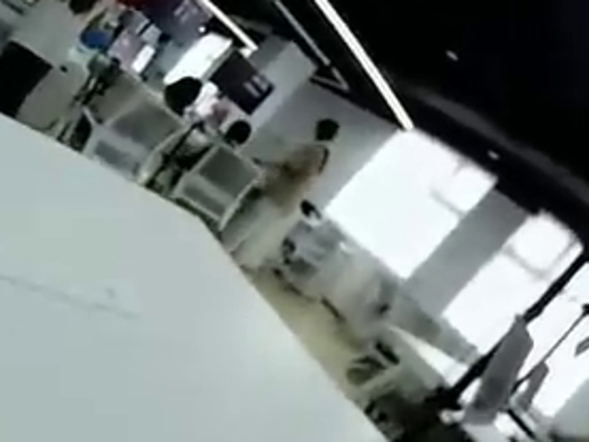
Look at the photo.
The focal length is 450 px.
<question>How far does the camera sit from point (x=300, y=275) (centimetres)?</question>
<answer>Approximately 496.2 centimetres.</answer>
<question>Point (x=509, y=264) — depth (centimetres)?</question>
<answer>About 442.0 centimetres.</answer>
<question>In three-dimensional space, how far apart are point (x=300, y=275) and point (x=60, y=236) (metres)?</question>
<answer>Looks like 4.445 metres.</answer>
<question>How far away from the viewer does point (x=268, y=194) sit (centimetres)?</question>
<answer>The camera is 374.9 centimetres from point (x=268, y=194).</answer>
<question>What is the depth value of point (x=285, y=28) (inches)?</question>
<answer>I'd say 237.6 inches.</answer>
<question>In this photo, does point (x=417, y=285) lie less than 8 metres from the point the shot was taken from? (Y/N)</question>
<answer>Y</answer>
